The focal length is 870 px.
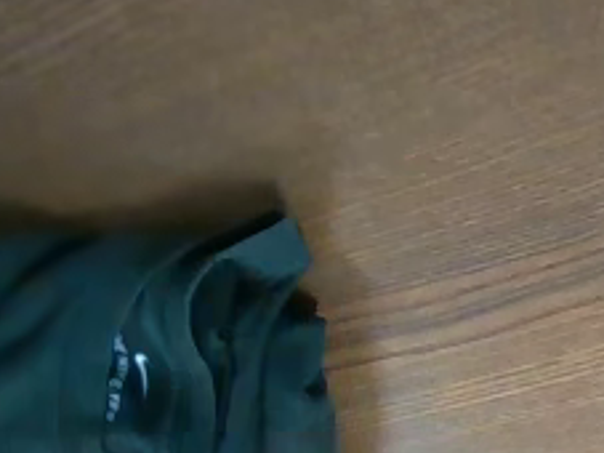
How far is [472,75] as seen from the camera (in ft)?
1.08

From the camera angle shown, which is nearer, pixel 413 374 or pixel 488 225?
pixel 488 225

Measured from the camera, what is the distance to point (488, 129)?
1.092 ft

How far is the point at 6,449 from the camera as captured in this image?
414 millimetres

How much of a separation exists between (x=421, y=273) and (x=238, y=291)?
77mm

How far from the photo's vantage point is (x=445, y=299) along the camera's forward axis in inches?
14.08

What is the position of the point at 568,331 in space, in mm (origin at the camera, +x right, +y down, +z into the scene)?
(108, 43, 339)

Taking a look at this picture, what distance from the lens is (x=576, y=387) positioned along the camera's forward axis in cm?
34.4

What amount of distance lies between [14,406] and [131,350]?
0.06 m

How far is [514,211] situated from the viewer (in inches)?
13.25

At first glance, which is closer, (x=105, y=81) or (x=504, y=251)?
(x=504, y=251)

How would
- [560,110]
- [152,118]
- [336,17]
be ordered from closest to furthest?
1. [560,110]
2. [336,17]
3. [152,118]

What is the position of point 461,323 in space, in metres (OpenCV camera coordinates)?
(0.067, 0.041, 0.357)

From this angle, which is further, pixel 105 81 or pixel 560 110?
pixel 105 81

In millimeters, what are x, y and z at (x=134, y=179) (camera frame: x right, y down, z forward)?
(-70, -20, 405)

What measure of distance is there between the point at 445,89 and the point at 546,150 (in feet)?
0.15

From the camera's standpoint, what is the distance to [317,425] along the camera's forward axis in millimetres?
381

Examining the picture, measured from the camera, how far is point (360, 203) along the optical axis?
0.36 meters

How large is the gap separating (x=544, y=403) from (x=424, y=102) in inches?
5.30

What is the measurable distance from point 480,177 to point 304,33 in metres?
0.09

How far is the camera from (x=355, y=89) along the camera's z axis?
35.2cm

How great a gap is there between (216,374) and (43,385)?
0.08 m

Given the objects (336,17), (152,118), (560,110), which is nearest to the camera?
(560,110)
